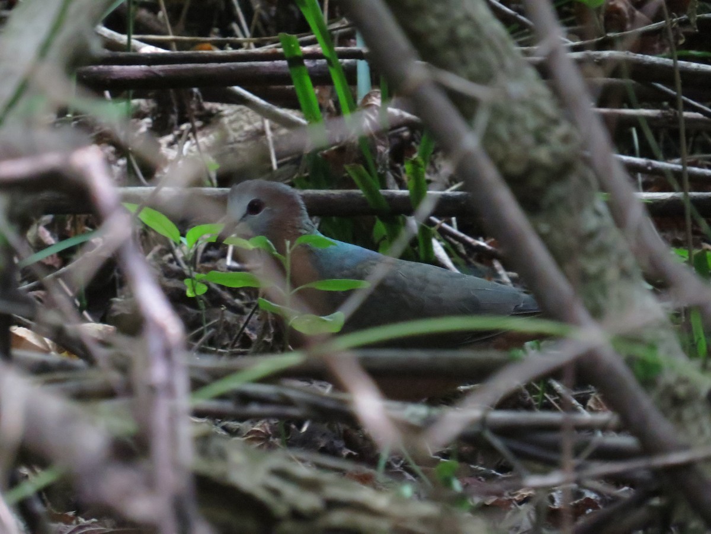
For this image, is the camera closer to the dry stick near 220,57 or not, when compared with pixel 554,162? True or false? False
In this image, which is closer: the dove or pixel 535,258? Pixel 535,258 is closer.
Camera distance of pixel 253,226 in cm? It's 95.4 centimeters away.
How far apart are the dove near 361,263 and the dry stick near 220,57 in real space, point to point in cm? roughly 18.4 centimeters
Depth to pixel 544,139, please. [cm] 51.9 centimeters from the camera.
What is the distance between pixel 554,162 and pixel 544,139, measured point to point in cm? 1.0 centimeters or so.
